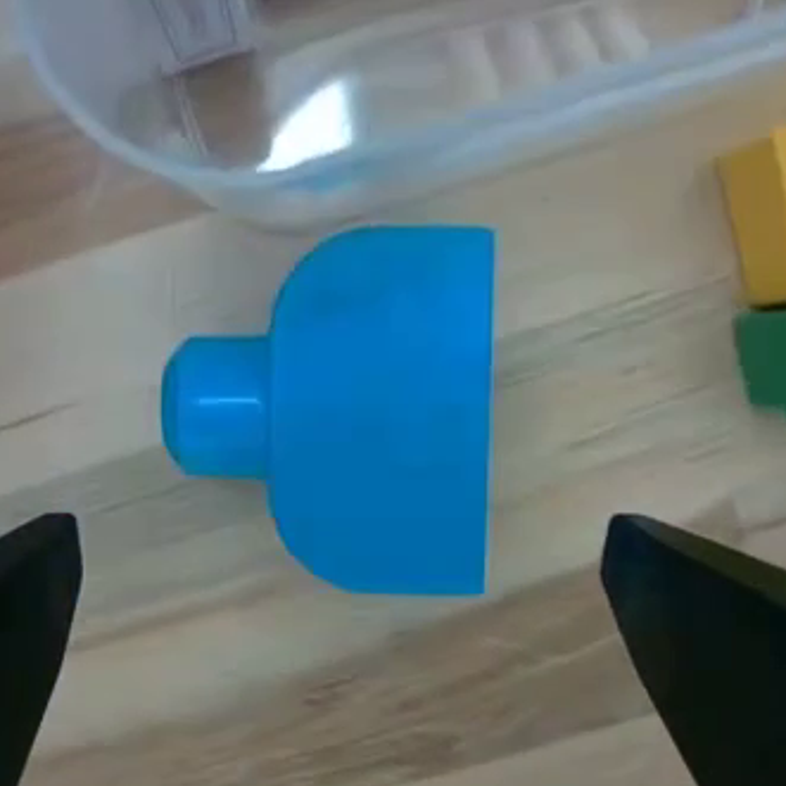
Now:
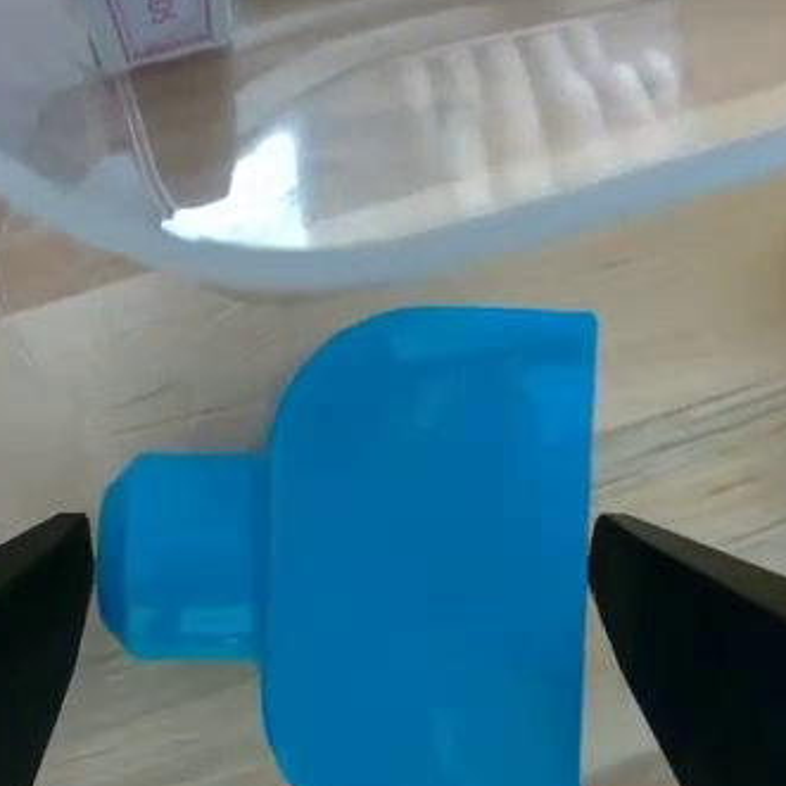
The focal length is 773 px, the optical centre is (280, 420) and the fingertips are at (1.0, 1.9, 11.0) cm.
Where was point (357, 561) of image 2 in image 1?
[329, 397]
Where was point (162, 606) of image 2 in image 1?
[204, 438]
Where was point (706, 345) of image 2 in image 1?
[620, 262]
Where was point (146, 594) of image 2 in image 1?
[193, 430]
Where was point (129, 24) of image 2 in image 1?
[178, 39]
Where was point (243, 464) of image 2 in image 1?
[256, 343]
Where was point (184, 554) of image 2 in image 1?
[217, 395]
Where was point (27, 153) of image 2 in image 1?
[109, 132]
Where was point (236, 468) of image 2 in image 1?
[251, 347]
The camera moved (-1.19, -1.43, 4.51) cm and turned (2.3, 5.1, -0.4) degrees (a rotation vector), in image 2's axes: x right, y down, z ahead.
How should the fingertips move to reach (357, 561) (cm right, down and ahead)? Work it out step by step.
Same point in image 1: (329, 397)
Lens distortion: small
Without the rotation = (329, 397) rotated by (-2.3, -5.1, 0.4) degrees = (260, 428)
Disparity in y = 428 - 561 = -133 px
Pixels from centre = 428 - 420 = 8 px
Depth = (focal length * move down - pixels from centre * move ahead) / disparity = (773 * (-1.43) - 8 * 4.51) / (-133) = (-1105.39 - 36.08) / (-133) = -1141.47 / (-133) = 8.6 cm
Right of the camera = (x - centre x) * depth / focal length = (357 - 280) * 8.6 / 773 = 0.9 cm
Down from the camera = (y - centre y) * depth / focal length = (561 - 420) * 8.6 / 773 = 1.6 cm
Offset = (right, down, depth) - fingertips = (0.9, 1.6, 8.6) - (1.0, 1.9, 11.0) = (-0.1, -0.3, -2.4) cm
If I closed now, would that point be between the fingertips? maybe
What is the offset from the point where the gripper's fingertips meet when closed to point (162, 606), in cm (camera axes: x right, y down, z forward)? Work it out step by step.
Same point in image 1: (204, 438)
Lens distortion: small
Without the rotation = (204, 438) rotated by (-2.3, -5.1, 0.4) degrees = (133, 469)
Disparity in y = 469 - 606 = -137 px
Pixels from centre = 469 - 420 = 49 px
Depth = (focal length * move down - pixels from centre * move ahead) / disparity = (773 * (-1.43) - 49 * 4.51) / (-137) = (-1105.39 - 220.99) / (-137) = -1326.38 / (-137) = 9.7 cm
Right of the camera = (x - centre x) * depth / focal length = (162 - 280) * 9.7 / 773 = -1.5 cm
Down from the camera = (y - centre y) * depth / focal length = (606 - 420) * 9.7 / 773 = 2.3 cm
Offset = (right, down, depth) - fingertips = (-1.5, 2.3, 9.7) - (1.0, 1.9, 11.0) = (-2.5, 0.4, -1.3) cm
If I closed now, would that point be between the fingertips? maybe
